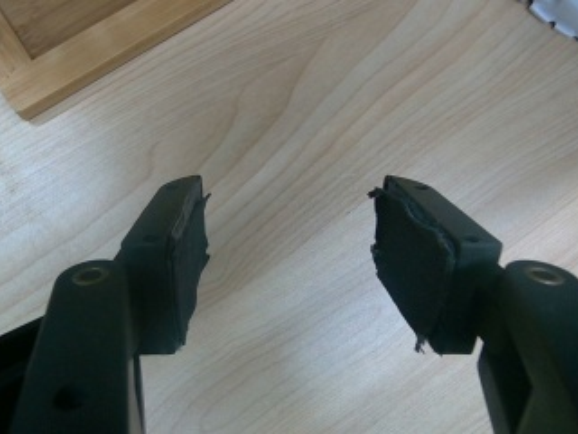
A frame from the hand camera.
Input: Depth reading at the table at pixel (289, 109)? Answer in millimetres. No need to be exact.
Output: 208 mm
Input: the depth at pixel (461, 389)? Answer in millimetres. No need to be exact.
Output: 200 mm
